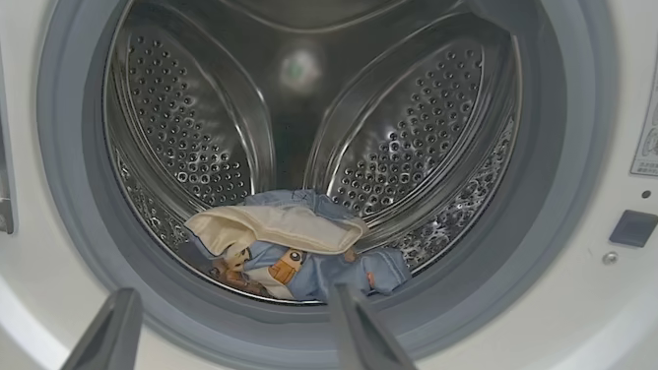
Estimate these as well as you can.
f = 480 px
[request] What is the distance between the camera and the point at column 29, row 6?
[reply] 206 millimetres
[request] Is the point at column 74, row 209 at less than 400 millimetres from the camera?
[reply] yes
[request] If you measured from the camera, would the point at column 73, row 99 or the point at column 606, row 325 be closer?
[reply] the point at column 73, row 99
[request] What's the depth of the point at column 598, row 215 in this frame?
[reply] 281 millimetres
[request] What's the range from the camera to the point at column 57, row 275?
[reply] 271 millimetres
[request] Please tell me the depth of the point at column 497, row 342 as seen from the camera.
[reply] 312 millimetres
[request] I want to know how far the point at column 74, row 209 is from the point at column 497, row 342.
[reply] 266 millimetres
